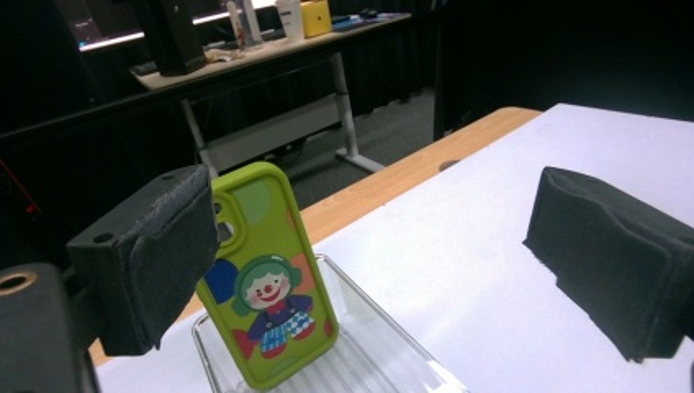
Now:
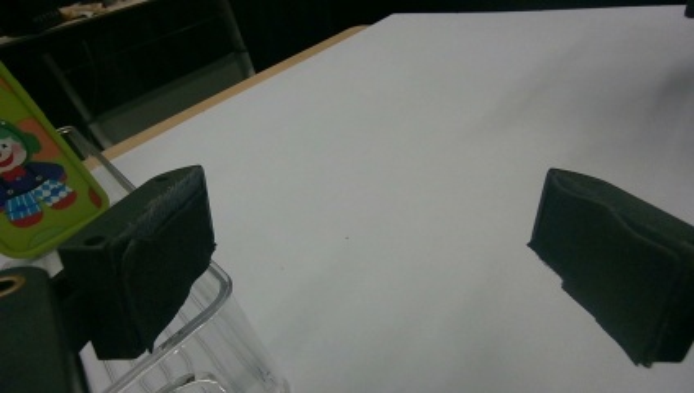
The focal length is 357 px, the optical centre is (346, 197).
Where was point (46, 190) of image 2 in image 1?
[295, 322]
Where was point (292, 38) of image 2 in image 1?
[385, 81]
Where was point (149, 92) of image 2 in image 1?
[254, 124]
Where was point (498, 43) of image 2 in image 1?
out of view
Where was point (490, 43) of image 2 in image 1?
out of view
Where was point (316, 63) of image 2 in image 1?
[492, 159]
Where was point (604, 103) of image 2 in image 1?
out of view
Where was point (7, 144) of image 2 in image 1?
[278, 280]
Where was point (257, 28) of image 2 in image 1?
[355, 70]
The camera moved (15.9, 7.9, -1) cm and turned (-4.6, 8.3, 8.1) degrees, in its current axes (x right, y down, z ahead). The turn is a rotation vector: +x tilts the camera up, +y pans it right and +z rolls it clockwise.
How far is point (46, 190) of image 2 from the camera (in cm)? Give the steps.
Match in image 1: (295, 322)
Lens distortion: small
Without the rotation = (295, 322) rotated by (4.6, -8.3, -8.1) degrees = (259, 303)
Disparity in x = 259 - 46 = 213 px
Pixels from centre = 259 - 346 = -87 px
Depth = (focal length * move right - pixels from centre * move ahead) / disparity = (357 * 15.9 - (-87) * (-1)) / 213 = (5676.3 - 87) / 213 = 5589.3 / 213 = 26.2 cm
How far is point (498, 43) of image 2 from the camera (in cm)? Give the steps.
Match in image 1: out of view, so can't triangulate
Depth by eye ~ 43.4 cm
